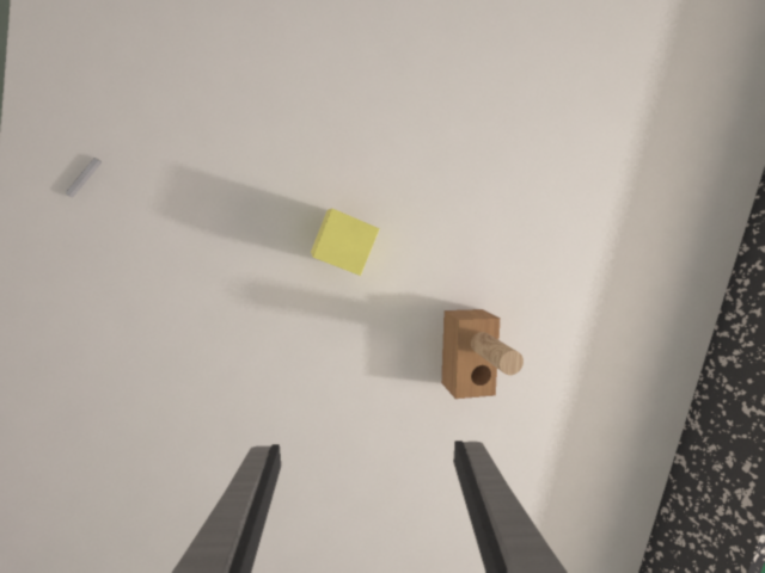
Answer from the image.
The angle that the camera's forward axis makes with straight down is 15°.
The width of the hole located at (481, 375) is 23 mm.
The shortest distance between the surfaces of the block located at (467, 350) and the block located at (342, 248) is 113 mm.
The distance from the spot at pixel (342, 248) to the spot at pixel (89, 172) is 230 mm.
